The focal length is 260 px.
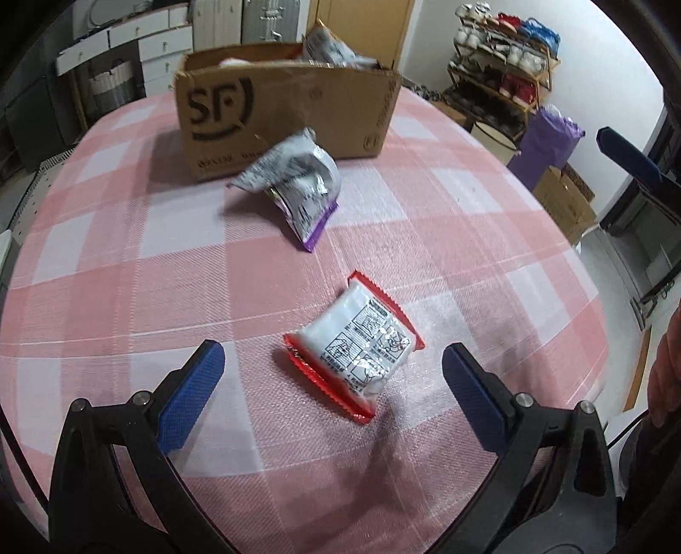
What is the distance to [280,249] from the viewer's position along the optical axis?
21.4 cm

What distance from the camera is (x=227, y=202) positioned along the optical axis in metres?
0.240

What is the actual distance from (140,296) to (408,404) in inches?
8.57

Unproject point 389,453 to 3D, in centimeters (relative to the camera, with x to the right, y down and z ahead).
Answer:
(3.7, 12.0, 13.7)

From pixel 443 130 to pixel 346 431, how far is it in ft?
1.701

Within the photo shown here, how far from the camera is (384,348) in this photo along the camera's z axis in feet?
0.497

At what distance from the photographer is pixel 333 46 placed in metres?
0.220

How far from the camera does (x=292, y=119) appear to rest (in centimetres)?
23.1

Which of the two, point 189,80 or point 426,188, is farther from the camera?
point 426,188

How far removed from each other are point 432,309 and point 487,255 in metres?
0.112

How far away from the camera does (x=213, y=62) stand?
0.868 ft

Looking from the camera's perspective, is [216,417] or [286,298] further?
[286,298]

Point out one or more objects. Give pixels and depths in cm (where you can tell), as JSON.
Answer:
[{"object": "pink checked tablecloth", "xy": [127, 272], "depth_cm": 17.7}, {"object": "shoe rack", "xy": [502, 54]}, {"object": "cardboard SF box", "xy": [280, 123], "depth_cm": 23.0}]

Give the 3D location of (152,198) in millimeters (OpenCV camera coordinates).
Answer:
(-197, -77, 231)

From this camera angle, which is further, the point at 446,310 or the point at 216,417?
the point at 446,310

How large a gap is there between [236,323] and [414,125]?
0.444 meters

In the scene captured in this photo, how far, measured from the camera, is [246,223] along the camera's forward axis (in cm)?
22.6

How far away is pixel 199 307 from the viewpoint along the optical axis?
0.175 metres
